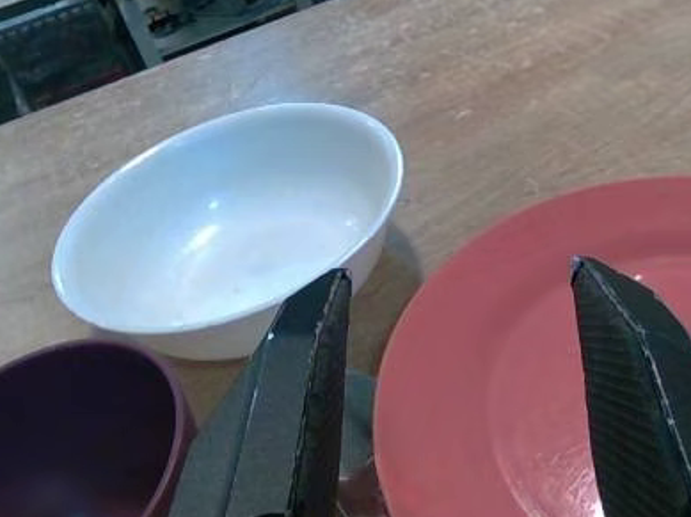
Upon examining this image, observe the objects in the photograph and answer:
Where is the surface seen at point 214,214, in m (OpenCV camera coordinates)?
(-0.066, -0.023, 0.371)

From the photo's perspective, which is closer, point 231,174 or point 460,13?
point 231,174

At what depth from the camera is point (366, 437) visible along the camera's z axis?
0.249 m

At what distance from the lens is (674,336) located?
0.271ft

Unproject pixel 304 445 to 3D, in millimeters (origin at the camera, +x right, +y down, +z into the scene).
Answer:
(-4, 18, 74)

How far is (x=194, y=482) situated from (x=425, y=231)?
0.274 meters

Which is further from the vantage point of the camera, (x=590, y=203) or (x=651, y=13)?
(x=651, y=13)

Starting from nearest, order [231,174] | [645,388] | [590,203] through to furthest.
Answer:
[645,388] → [590,203] → [231,174]

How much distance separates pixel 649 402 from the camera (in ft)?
0.248

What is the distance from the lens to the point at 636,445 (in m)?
0.079

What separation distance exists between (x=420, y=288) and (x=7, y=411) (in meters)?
0.145

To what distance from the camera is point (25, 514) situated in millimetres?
249

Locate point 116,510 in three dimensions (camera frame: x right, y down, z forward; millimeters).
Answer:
(-76, 84, 257)

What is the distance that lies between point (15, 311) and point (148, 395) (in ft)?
0.590

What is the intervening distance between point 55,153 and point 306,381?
478 mm

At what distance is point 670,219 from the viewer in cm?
28.4

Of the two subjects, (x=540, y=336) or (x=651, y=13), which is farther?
(x=651, y=13)

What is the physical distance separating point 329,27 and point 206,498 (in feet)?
1.757

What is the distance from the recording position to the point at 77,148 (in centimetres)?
50.9

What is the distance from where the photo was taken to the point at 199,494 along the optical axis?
0.071m

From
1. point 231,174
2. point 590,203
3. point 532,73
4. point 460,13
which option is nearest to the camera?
point 590,203

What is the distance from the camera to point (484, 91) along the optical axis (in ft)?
1.412

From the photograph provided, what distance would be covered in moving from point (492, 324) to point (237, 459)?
0.208 metres
